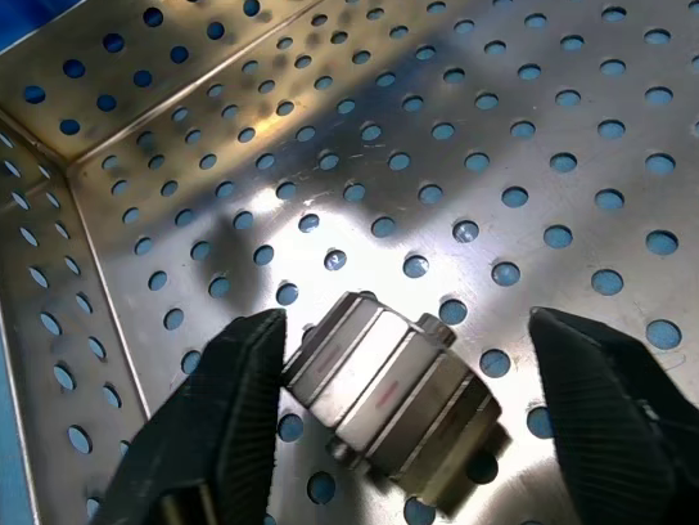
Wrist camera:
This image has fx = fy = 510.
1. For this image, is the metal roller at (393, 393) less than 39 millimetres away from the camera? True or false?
False
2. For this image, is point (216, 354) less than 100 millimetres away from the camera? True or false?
True
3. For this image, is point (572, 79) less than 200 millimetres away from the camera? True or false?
True
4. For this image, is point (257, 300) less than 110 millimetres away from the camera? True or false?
False
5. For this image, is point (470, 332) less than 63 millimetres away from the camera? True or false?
False
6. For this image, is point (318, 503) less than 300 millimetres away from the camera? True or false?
True
